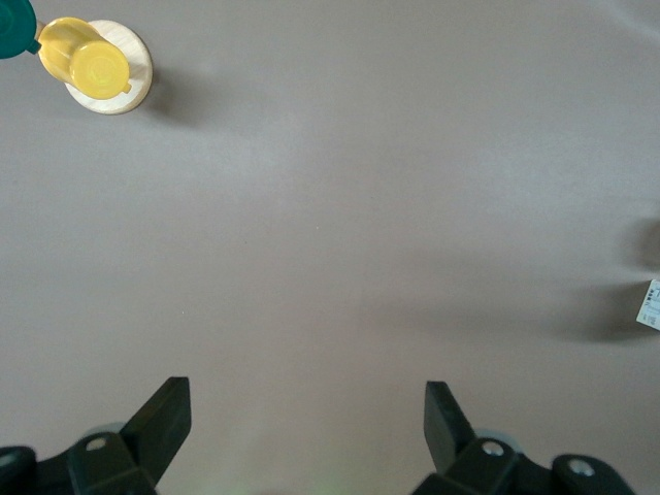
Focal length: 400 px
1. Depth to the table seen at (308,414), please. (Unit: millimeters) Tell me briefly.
Around 671 mm.
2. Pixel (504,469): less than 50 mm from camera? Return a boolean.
false
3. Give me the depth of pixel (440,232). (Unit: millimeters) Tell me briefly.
Maybe 622 mm.
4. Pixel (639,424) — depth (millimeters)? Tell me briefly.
Looks like 662 mm.
